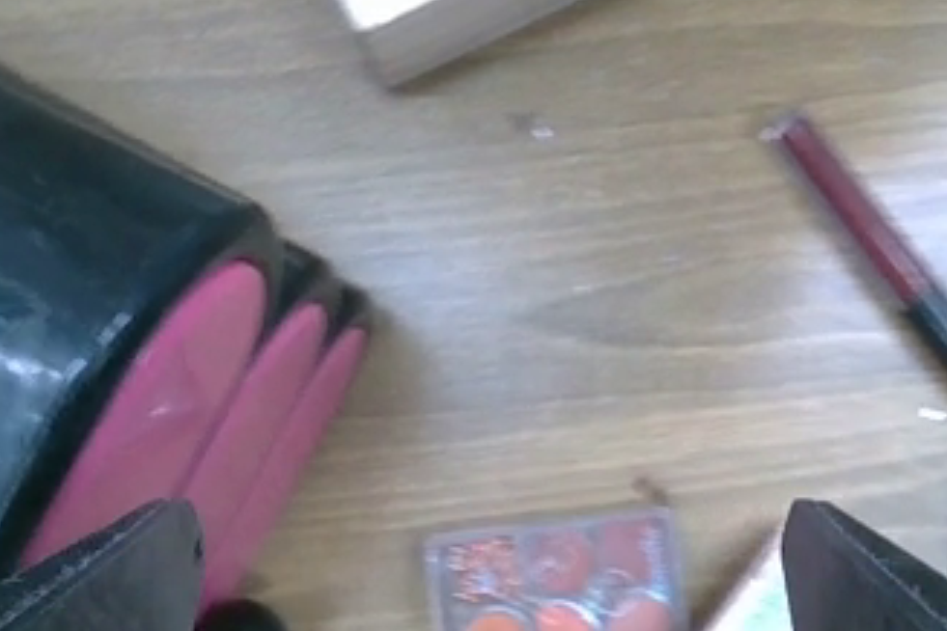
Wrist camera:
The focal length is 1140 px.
Left/right offset of the brown eyeshadow palette at (560, 615) with respect to the end effector (inches)? Tell me briefly.
Answer:
0.5 inches to the right or so.
What distance separates the brown eyeshadow palette at (560, 615) from the camera (inches)? Tell me briefly.
Answer:
Around 12.5 inches.
